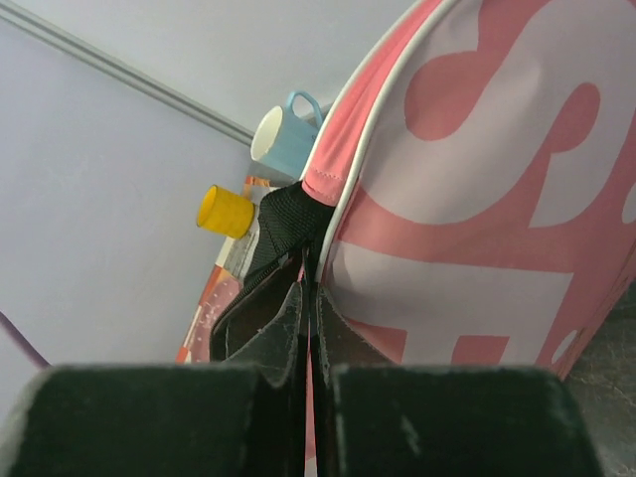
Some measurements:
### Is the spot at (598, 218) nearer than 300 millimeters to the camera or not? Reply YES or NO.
YES.

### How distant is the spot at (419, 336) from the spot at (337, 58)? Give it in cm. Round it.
Straight line: 52 centimeters.

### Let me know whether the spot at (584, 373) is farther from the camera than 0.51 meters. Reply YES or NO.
NO.

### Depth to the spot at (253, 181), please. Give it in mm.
I'd estimate 791 millimeters.

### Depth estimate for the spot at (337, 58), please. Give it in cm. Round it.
It's 57 centimeters away.

